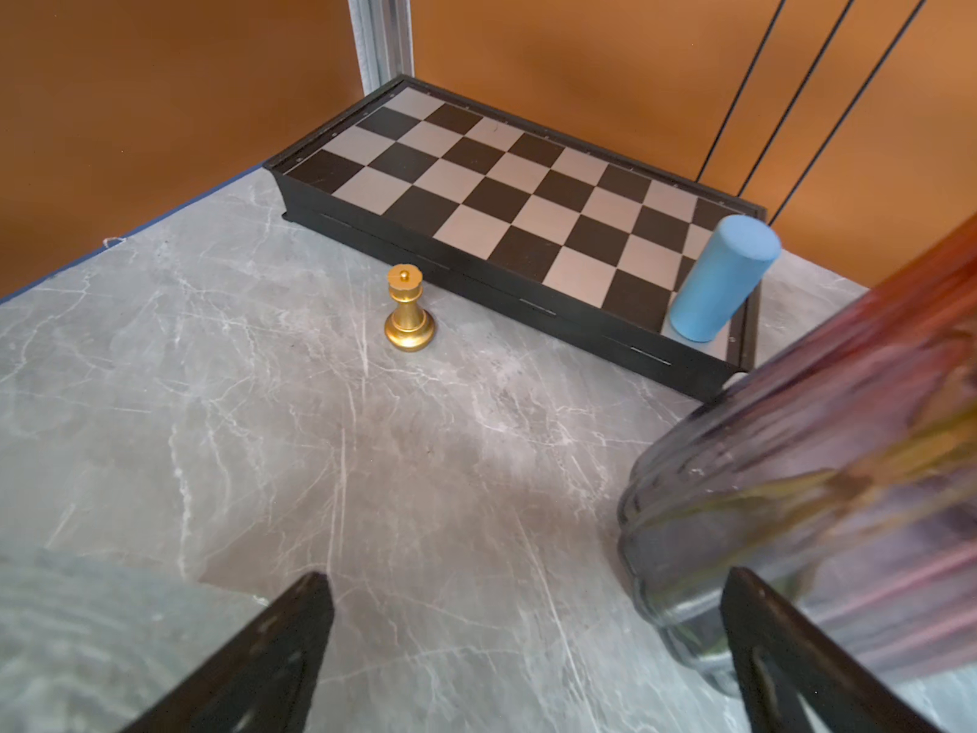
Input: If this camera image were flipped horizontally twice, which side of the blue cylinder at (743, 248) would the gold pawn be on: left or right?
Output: left
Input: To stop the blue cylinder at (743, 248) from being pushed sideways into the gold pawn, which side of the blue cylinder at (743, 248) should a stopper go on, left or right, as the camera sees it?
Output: left
